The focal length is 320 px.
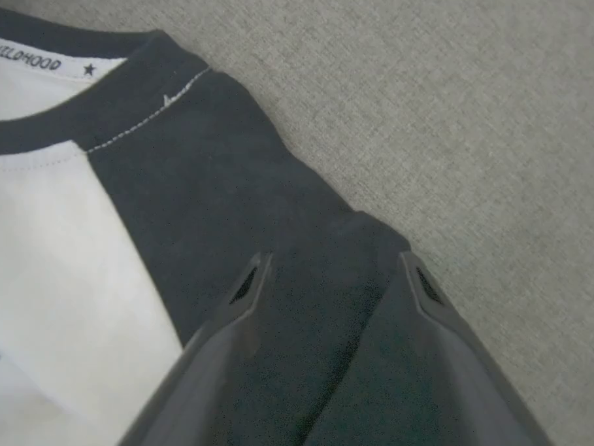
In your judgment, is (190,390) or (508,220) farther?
(508,220)

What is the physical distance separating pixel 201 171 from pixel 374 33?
0.09m

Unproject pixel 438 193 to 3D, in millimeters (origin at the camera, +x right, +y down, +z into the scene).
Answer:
(62, -13, 136)

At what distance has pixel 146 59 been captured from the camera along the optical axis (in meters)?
0.12

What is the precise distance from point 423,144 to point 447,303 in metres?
0.08

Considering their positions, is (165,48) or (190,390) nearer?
(190,390)

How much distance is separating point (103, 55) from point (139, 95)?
23 millimetres

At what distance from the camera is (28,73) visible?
0.13 meters

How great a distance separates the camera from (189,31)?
13.7 cm

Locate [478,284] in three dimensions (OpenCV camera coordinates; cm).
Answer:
(8.1, 2.8, 13.7)

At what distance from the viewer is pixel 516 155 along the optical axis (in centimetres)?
13.5

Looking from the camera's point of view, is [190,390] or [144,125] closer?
[190,390]

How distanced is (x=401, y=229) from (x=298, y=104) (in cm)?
6.9

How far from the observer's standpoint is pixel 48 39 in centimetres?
13.0

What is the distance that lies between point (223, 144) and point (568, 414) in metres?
0.20

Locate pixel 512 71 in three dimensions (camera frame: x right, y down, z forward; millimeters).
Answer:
(98, -69, 135)

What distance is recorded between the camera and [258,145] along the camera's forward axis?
0.408 feet

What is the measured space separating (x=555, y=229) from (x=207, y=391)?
6.18 inches

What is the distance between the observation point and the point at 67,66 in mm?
128

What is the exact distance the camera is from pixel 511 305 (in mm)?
137

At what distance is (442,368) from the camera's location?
0.07 metres
